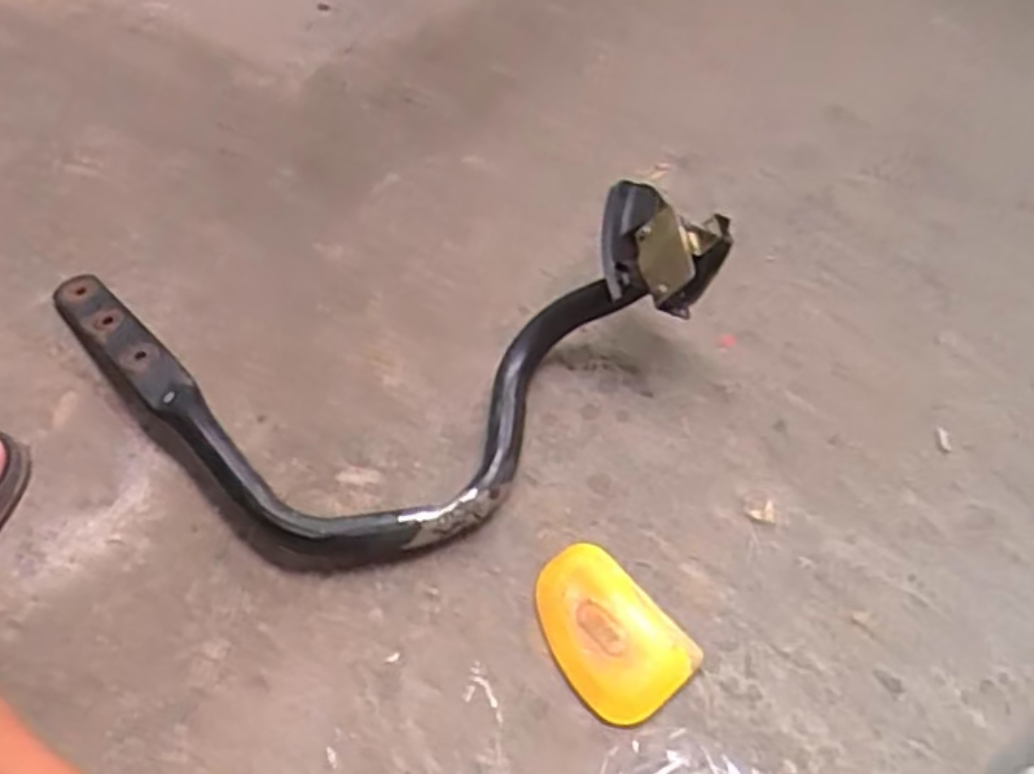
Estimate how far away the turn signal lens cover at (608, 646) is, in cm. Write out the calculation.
Opposite edges: (540, 569), (668, 701)
Actual size ≈ 10.6 cm
Size in the image = √((668 - 540)² + (701 - 569)²) = 184 px
Focal length ≈ 890 px
Depth = focal length · actual size / size in the image = 890 · 10.6 / 184 = 51.3 cm
